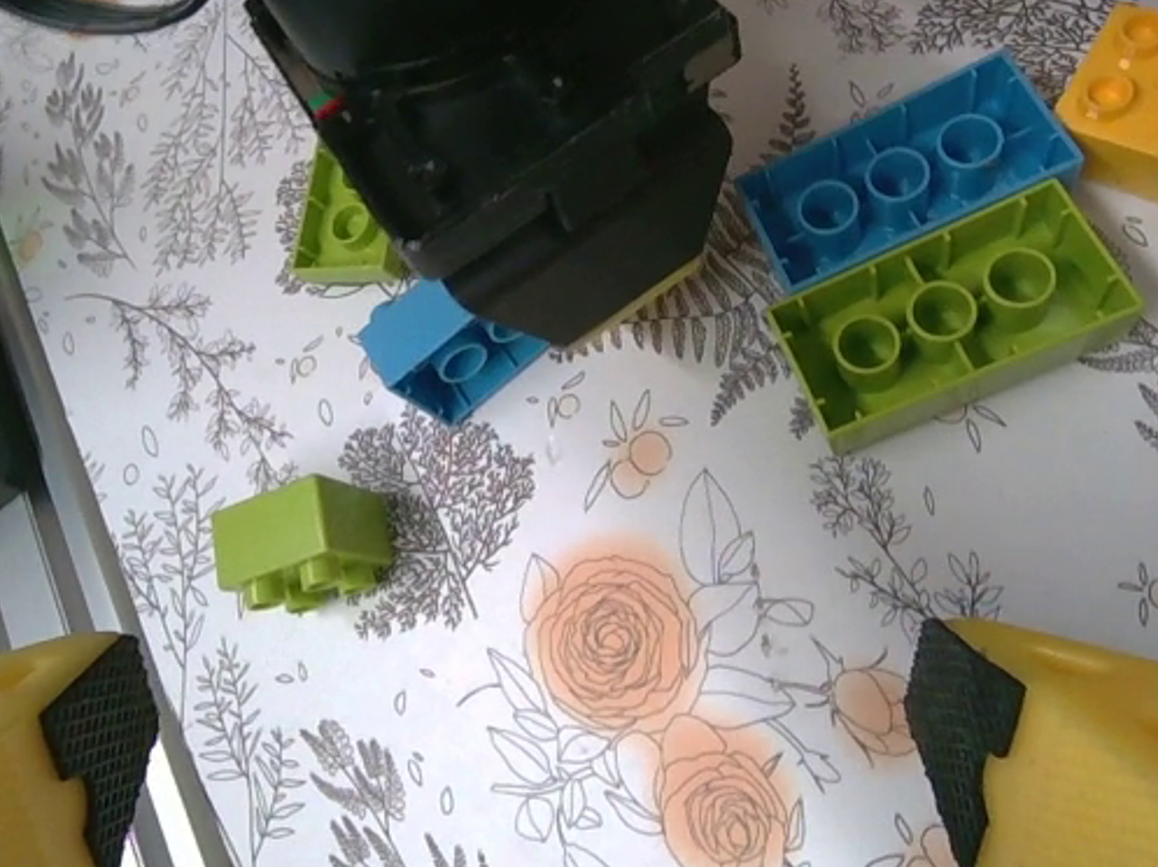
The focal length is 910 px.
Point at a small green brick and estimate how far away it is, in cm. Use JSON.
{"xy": [304, 544], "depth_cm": 21.0}
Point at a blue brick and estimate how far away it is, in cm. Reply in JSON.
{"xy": [965, 143], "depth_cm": 20.0}
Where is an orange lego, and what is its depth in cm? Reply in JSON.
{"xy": [1156, 103], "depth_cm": 18.3}
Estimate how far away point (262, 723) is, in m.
0.23
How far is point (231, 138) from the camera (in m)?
0.31
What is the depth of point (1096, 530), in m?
0.18
